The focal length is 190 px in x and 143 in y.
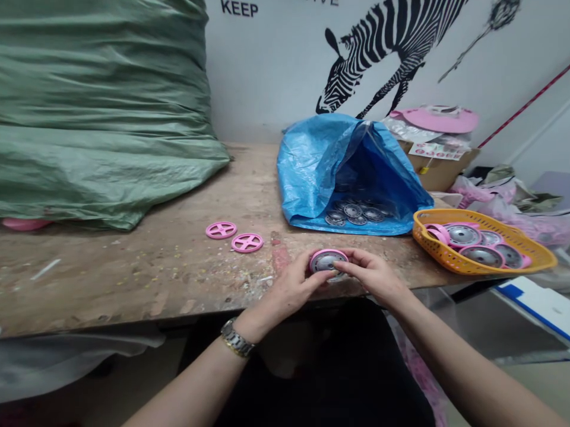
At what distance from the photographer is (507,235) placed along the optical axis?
1.275 ft

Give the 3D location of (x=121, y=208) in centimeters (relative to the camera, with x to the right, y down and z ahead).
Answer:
(-36.9, -1.4, 48.8)

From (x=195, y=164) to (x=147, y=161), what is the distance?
120 mm

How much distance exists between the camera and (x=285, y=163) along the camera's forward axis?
0.689 meters

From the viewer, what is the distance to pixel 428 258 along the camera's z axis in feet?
1.295

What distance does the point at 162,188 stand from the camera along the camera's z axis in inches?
23.17

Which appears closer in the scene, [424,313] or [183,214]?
[424,313]

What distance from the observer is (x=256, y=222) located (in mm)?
513

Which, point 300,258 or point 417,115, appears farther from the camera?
point 417,115

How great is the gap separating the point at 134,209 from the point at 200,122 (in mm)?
547

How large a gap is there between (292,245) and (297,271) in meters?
0.163

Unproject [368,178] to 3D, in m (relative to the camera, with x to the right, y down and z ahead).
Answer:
(0.295, -0.165, 0.635)

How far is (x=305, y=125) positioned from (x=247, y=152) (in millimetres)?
425

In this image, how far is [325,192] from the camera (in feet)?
1.609

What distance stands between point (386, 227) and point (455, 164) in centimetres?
94.6

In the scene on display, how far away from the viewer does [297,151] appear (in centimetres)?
72.8

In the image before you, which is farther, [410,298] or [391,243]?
[391,243]

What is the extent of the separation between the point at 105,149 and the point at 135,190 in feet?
0.725

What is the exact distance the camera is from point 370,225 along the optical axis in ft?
1.647

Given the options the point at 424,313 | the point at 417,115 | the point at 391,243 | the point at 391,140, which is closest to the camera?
the point at 424,313

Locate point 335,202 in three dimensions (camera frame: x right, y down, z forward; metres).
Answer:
(0.159, -0.046, 0.575)

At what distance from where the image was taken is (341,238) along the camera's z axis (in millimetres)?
457

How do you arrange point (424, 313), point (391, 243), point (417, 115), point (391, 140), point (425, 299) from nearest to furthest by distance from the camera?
point (424, 313) → point (391, 243) → point (391, 140) → point (425, 299) → point (417, 115)
